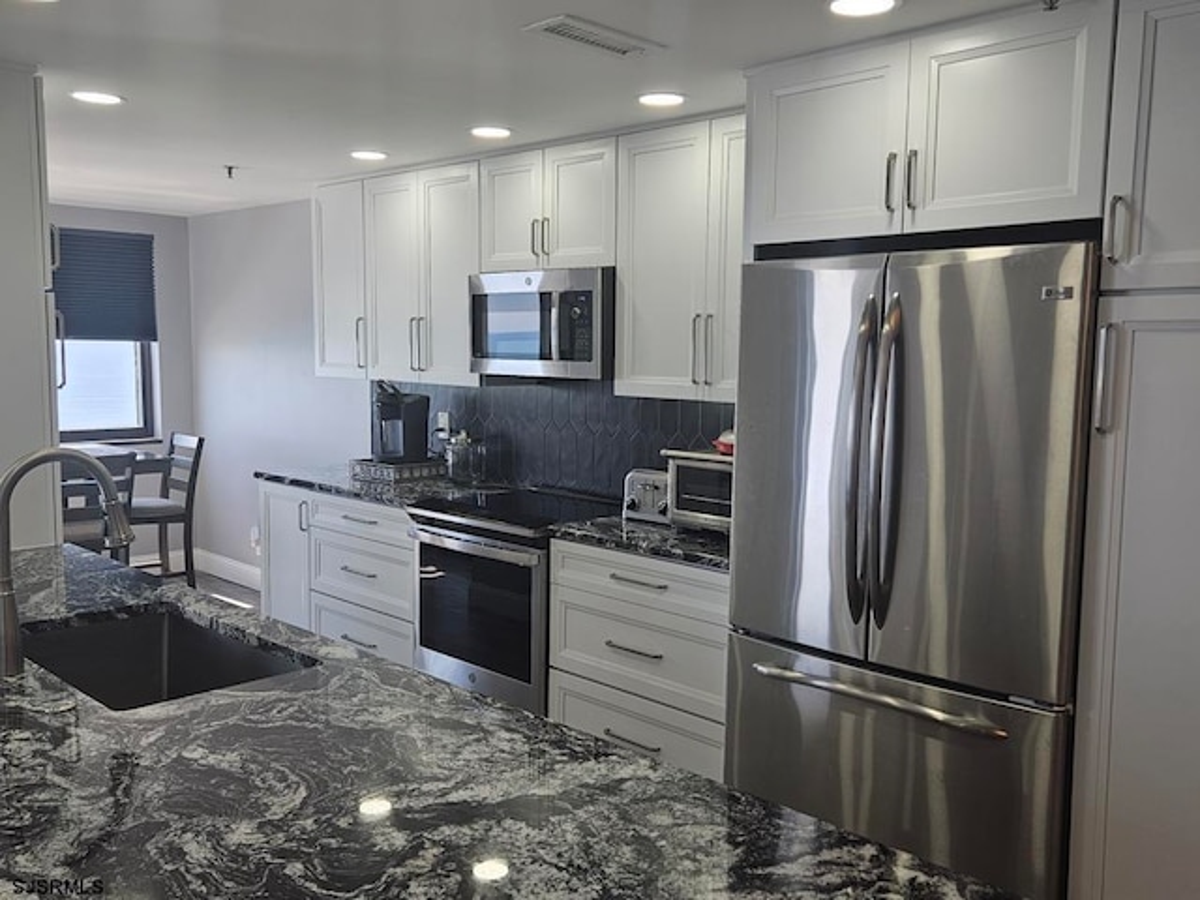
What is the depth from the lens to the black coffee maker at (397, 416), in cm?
457.2
